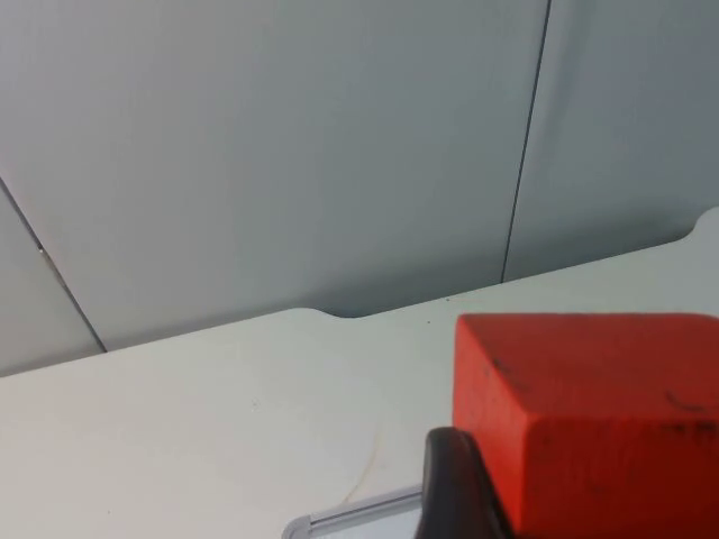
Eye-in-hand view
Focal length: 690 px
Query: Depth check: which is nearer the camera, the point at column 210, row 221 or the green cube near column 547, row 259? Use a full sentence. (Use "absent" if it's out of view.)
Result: absent
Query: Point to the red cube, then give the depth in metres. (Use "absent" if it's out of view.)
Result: column 589, row 421, 0.081 m
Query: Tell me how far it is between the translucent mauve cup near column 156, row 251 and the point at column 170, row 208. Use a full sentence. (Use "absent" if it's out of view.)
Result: absent
